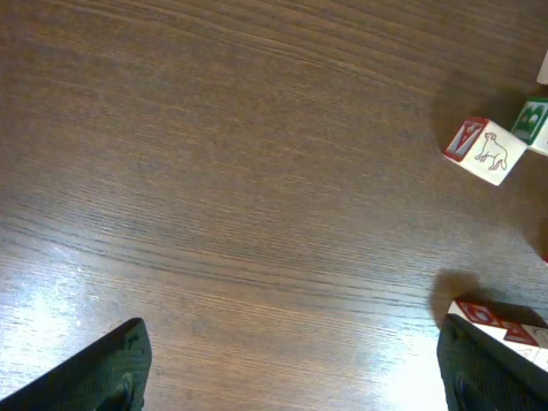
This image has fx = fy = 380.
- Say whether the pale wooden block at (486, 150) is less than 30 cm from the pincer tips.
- yes
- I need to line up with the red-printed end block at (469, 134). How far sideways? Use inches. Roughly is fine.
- 4 in right
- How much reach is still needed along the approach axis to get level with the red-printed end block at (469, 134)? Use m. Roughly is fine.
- approximately 0.16 m
